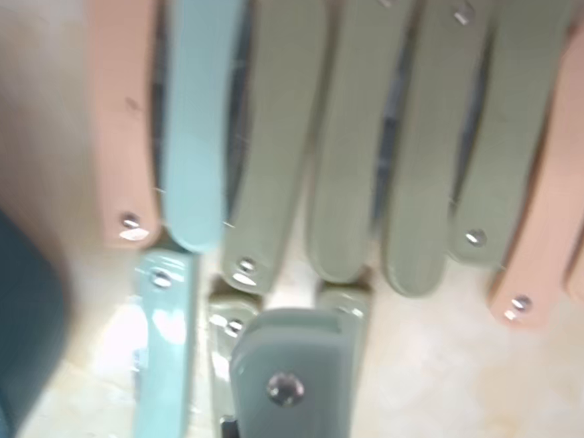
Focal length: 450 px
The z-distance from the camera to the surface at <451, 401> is 0.187 m.
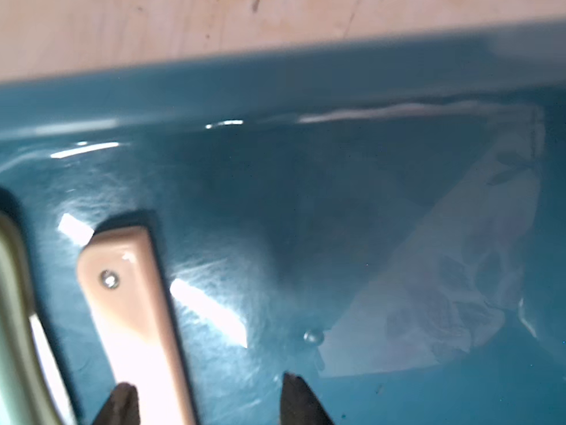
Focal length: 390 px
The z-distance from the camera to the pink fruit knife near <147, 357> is 0.108 m.
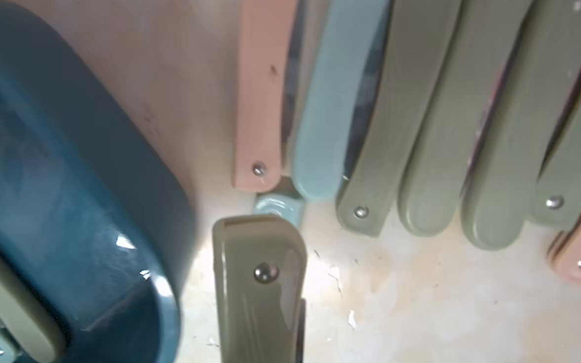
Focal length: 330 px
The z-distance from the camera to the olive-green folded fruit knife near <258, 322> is 0.085 m.
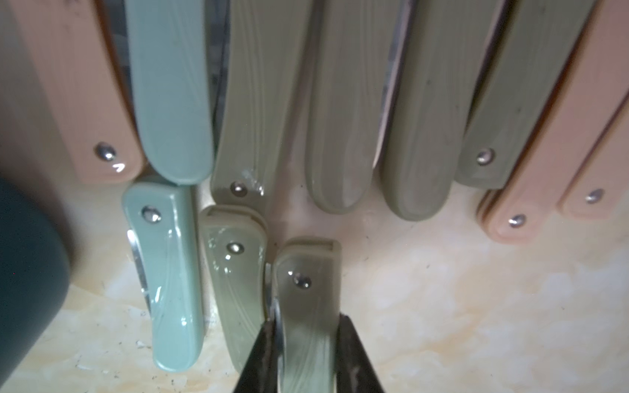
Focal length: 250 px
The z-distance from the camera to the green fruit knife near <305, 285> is 0.085 m.
